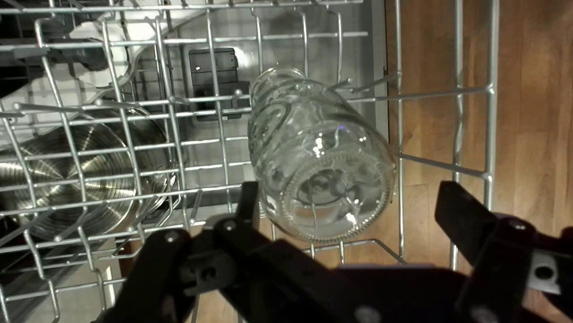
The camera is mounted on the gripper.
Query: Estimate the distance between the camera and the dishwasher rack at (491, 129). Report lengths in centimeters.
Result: 19.7cm
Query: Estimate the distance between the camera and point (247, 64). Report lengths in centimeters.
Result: 68.5cm
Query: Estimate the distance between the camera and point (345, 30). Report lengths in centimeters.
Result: 72.3cm
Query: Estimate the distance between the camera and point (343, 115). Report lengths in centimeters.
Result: 17.8cm
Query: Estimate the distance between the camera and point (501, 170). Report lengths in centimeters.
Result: 104.4cm
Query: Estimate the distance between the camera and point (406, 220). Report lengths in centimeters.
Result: 101.6cm
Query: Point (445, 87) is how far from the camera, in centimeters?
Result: 96.8cm
